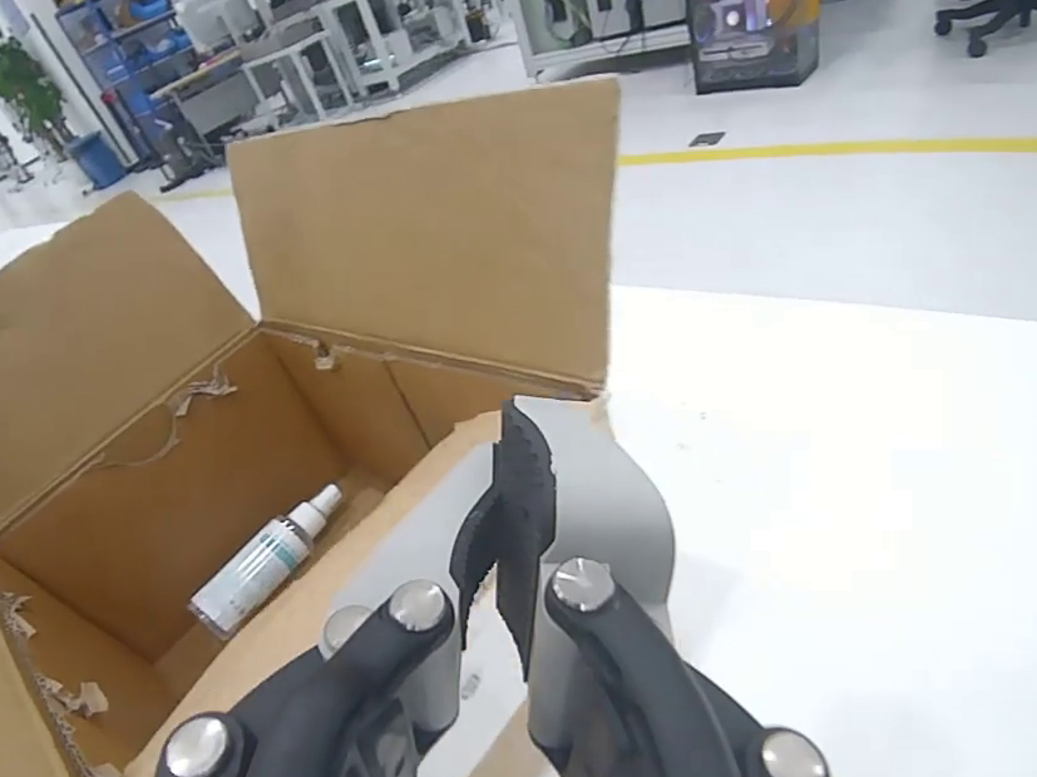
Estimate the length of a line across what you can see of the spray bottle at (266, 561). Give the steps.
Actual size ≈ 13.4 cm
Opposite edges: (205, 623), (339, 489)
Apparent size = √((339 - 205)² + (623 - 489)²) = 190 px
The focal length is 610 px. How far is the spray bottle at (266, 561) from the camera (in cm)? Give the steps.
Depth = focal length · actual size / apparent size = 610 · 13.4 / 190 = 43.0 cm
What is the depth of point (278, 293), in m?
0.423
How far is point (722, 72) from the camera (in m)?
2.577
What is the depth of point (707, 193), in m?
2.003
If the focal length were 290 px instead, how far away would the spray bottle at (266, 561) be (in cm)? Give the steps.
Depth = focal length · actual size / apparent size = 290 · 13.4 / 190 = 20.5 cm
